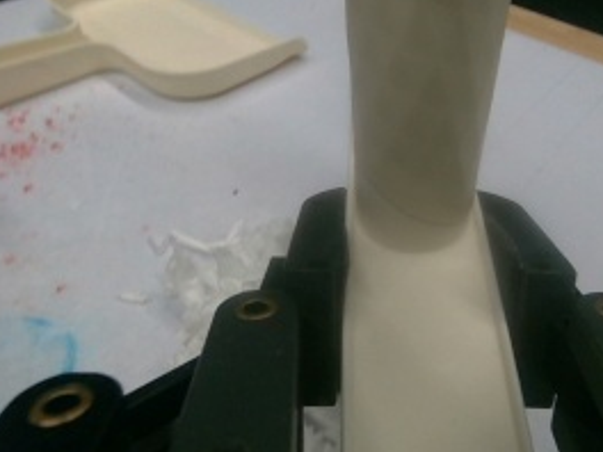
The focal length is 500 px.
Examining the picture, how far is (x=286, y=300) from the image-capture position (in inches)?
2.95

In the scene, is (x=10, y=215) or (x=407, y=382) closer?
(x=407, y=382)

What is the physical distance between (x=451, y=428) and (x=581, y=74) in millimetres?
346

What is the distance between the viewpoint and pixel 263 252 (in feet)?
0.72

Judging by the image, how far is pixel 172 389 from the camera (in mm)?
72

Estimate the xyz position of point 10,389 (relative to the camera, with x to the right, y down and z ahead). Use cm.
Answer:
(-9.7, 5.5, 18.2)

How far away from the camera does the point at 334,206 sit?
0.10 m

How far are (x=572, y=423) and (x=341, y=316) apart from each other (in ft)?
0.12

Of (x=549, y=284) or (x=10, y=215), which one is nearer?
(x=549, y=284)

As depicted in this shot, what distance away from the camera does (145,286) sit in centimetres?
21.1

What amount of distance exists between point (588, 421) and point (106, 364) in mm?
166

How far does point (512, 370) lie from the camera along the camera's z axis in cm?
7.2

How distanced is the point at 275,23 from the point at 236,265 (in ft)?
0.78

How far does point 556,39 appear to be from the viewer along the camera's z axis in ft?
1.29

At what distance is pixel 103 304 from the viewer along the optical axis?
0.673ft

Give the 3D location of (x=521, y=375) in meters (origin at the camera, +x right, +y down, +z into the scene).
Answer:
(0.036, 0.025, 0.078)

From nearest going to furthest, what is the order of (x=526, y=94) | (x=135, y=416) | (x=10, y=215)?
1. (x=135, y=416)
2. (x=10, y=215)
3. (x=526, y=94)
